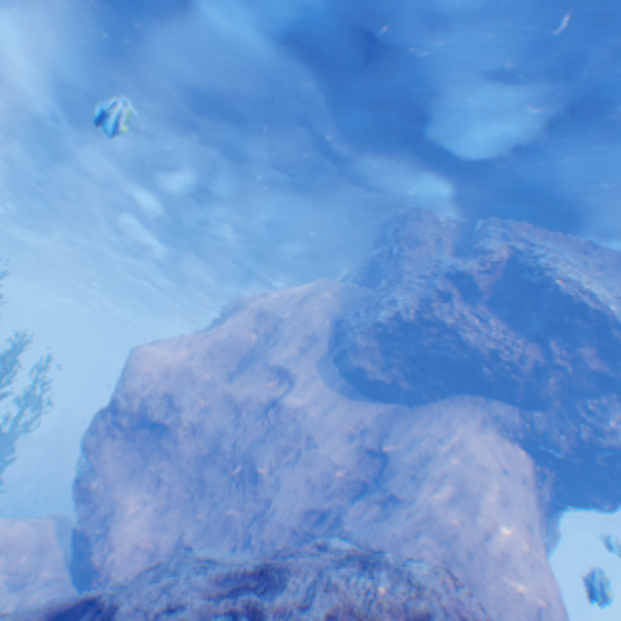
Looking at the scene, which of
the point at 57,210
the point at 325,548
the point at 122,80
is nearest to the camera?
the point at 325,548

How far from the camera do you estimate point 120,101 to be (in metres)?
8.94

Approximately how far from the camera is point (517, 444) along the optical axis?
13151mm

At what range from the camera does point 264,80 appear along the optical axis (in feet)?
43.0

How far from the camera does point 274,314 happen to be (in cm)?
1599

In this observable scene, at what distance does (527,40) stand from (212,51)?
6.10 m

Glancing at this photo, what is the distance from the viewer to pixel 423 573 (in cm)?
705

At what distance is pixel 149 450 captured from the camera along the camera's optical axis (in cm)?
1395

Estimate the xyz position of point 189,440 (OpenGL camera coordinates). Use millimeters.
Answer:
(-2569, -2641, -13959)

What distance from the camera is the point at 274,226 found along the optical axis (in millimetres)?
20442

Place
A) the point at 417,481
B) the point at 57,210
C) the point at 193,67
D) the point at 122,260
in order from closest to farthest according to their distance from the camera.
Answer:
the point at 417,481
the point at 193,67
the point at 57,210
the point at 122,260

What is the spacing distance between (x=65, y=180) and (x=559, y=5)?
19981 mm

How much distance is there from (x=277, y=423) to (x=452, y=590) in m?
6.90

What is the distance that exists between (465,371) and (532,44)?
6178 mm

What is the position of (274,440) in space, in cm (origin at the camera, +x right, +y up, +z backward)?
(-77, -254, -1360)

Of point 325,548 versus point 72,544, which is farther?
point 72,544

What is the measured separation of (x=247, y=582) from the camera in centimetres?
687

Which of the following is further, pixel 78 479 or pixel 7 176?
pixel 7 176

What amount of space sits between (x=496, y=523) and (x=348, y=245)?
32.7 feet

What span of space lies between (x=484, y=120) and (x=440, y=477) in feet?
20.4

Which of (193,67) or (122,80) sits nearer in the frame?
(193,67)

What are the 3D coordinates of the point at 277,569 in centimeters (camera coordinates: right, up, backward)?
(-37, -262, -704)

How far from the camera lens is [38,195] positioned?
27.8 m
